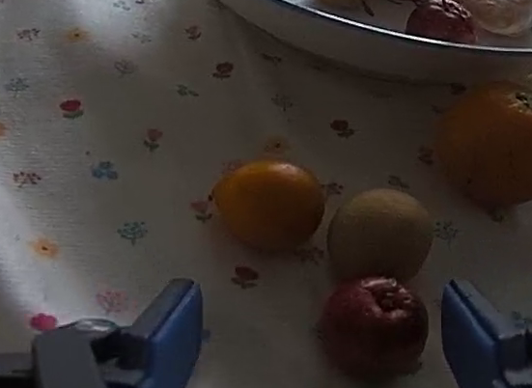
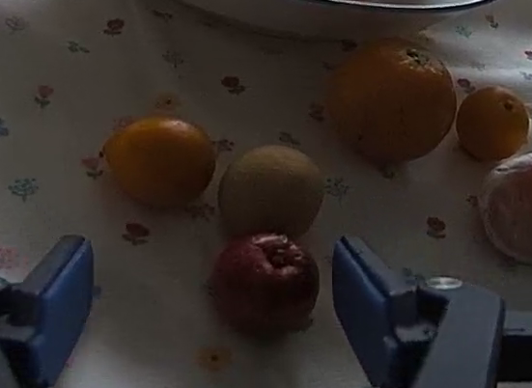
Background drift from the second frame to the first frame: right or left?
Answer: right
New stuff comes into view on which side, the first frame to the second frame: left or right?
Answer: right
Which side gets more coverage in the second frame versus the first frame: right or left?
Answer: right
